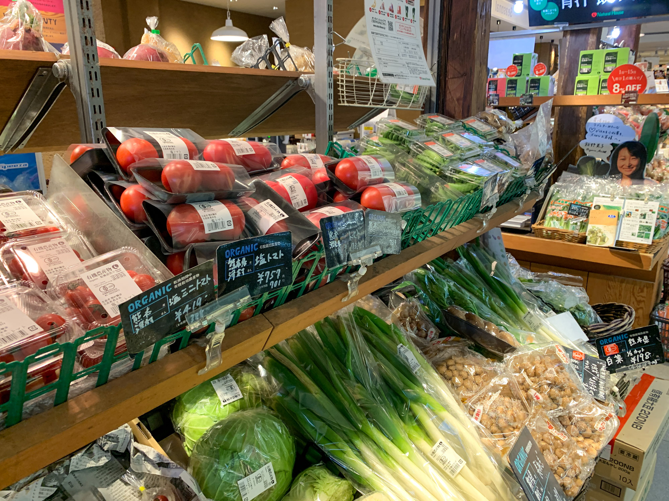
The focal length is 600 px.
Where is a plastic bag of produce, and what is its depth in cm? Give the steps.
Position in the image: (216, 401)
Edges: (174, 427), (259, 376)
Apparent size = sqrt((259 - 174)^2 + (427 - 376)^2) = 99 px
Actual size ≈ 17.5 cm
Depth = focal length * actual size / apparent size = 600 * 17.5 / 99 = 106.1 cm
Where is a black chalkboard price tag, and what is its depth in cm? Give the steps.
Position in the image: (166, 306)
Edges: (125, 337), (212, 271)
Apparent size = sqrt((212 - 125)^2 + (337 - 271)^2) = 109 px
Actual size ≈ 12.2 cm
Depth = focal length * actual size / apparent size = 600 * 12.2 / 109 = 67.2 cm
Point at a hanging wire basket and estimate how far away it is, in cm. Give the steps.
Position in the image: (373, 88)
Edges: (336, 74), (422, 103)
Apparent size = sqrt((422 - 336)^2 + (103 - 74)^2) = 91 px
Actual size ≈ 23.2 cm
Depth = focal length * actual size / apparent size = 600 * 23.2 / 91 = 153.0 cm
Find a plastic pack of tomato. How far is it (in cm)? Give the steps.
Position in the image: (191, 179)
Edges: (132, 174), (249, 183)
Apparent size = sqrt((249 - 132)^2 + (183 - 174)^2) = 117 px
Actual size ≈ 16.1 cm
Depth = focal length * actual size / apparent size = 600 * 16.1 / 117 = 82.6 cm
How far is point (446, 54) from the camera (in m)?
1.74
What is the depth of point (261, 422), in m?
1.00
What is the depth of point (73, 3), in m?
1.01
